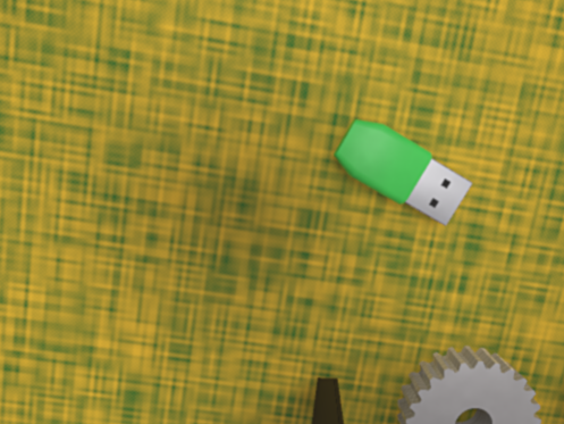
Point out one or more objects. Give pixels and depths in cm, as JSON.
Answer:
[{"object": "USB stick", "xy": [401, 169], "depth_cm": 10.3}]

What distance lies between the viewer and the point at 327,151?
10.9 cm

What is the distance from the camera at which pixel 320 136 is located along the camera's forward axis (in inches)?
4.28

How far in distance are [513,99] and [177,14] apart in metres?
0.082

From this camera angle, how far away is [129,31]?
105mm

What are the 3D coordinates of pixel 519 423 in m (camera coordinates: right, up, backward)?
(0.061, -0.054, -0.111)

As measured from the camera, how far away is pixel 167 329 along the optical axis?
11.6 centimetres

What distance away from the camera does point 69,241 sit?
4.43 inches

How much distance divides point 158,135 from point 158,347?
0.176 feet

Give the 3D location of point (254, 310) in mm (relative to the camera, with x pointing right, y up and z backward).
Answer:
(-7, -25, -116)

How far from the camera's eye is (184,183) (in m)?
0.110

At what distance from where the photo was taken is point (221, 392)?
4.69 inches

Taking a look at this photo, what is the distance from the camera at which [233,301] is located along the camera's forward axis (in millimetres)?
115
